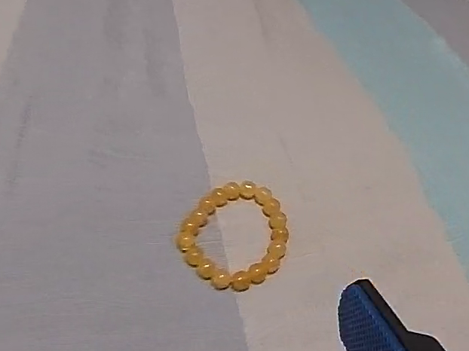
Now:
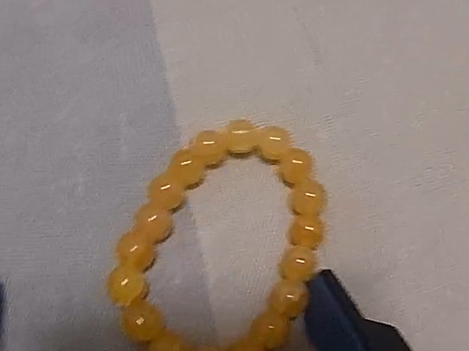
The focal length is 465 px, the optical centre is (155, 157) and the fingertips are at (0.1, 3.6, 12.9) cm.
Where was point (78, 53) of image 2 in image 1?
[156, 140]
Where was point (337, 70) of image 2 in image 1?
[296, 159]
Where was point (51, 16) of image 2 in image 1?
[138, 117]
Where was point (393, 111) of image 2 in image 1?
[326, 182]
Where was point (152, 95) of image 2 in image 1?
[196, 160]
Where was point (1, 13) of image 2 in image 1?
[107, 111]
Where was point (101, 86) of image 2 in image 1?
[171, 157]
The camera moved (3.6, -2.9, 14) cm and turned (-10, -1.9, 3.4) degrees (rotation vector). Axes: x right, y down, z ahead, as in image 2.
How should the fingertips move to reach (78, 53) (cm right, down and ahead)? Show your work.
Same point in image 1: (156, 140)
Lens distortion: small
Without the rotation = (156, 140) rotated by (10, 1.9, -3.4) degrees = (168, 57)
Disparity in x = 168 - 78 = 90 px
Pixels from centre = 168 - 155 = 13 px
Depth = (focal length · move right - pixels from centre · move ahead) / disparity = (465 · 3.6 - 13 · 14) / 90 = (1674 - 182) / 90 = 1492 / 90 = 16.6 cm
Right of the camera ≈ -2.9 cm
Down from the camera ≈ -3.8 cm
Offset = (right, down, depth) - fingertips = (-2.9, -3.8, 16.6) - (0.1, 3.6, 12.9) = (-3.0, -7.4, 3.7) cm
Is that point where the fingertips would close? no
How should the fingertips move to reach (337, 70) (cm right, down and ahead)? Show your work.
Same point in image 1: (296, 159)
Lens distortion: too large to triangulate
Estimated depth ≈ 15.4 cm
Right of the camera ≈ 6.4 cm
Down from the camera ≈ -3.1 cm
Offset = (right, down, depth) - fingertips = (6.4, -3.1, 15.4) - (0.1, 3.6, 12.9) = (6.3, -6.7, 2.5) cm
Is that point where the fingertips would close? no
